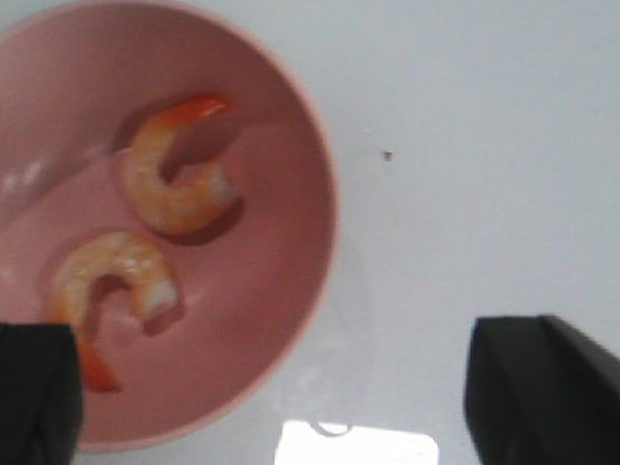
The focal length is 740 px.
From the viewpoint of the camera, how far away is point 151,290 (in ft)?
0.856

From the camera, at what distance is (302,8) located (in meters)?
0.289

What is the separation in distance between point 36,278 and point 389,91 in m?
0.150

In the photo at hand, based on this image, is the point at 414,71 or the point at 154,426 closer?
the point at 154,426

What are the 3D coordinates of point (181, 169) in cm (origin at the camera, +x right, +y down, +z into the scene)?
(-4.7, -2.3, 26.9)

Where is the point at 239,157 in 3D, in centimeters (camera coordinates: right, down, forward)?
(-2.6, -2.7, 26.6)

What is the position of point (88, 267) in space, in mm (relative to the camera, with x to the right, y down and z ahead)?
(-78, 13, 260)

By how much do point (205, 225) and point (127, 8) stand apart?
8.2cm

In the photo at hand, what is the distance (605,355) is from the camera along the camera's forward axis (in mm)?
109

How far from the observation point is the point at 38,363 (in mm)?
91

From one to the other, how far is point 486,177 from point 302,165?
8.7 centimetres

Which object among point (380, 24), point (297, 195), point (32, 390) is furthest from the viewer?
point (380, 24)

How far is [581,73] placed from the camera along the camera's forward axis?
299mm

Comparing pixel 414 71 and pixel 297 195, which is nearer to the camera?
pixel 297 195

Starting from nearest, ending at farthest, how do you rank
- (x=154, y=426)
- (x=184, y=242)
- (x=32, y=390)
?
(x=32, y=390) < (x=154, y=426) < (x=184, y=242)

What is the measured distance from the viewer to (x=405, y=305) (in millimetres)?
287

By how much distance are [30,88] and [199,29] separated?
6.0cm

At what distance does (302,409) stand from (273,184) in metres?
0.085

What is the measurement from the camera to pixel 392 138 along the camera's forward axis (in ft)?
0.949

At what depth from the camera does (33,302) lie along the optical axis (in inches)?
10.11

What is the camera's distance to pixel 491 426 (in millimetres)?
108

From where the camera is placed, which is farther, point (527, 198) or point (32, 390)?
point (527, 198)

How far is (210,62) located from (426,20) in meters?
0.097
